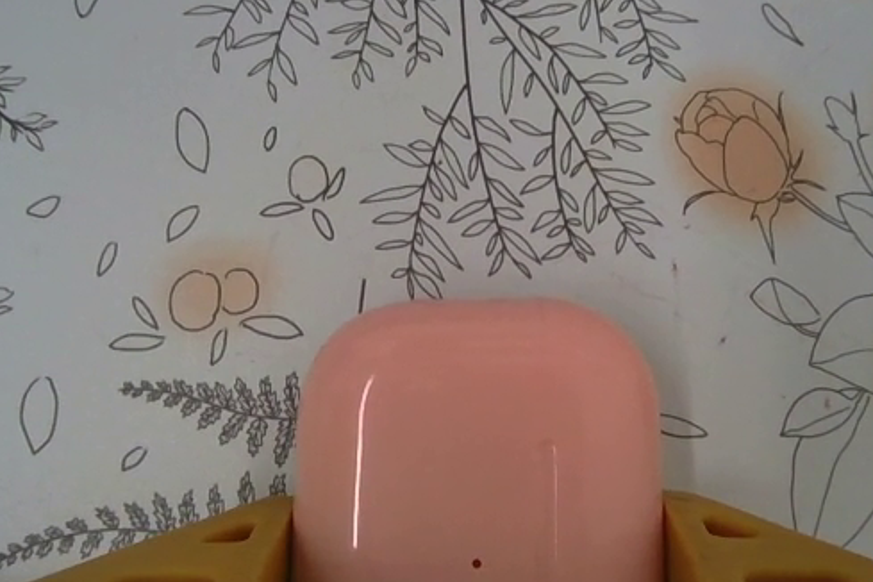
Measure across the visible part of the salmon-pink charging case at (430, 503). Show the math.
Physical span ≈ 4.4 cm
Opposite edges: (295, 503), (661, 503)
Span in the image = 661 − 295 = 366 px
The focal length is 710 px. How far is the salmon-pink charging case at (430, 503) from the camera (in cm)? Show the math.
Depth = focal length × physical span / span in the image = 710 × 4.4 / 366 = 8.5 cm
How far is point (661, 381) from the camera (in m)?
0.10
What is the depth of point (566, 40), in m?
0.11
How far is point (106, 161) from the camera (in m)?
0.11
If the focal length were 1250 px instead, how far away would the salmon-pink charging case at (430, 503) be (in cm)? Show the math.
Depth = focal length × physical span / span in the image = 1250 × 4.4 / 366 = 15.0 cm
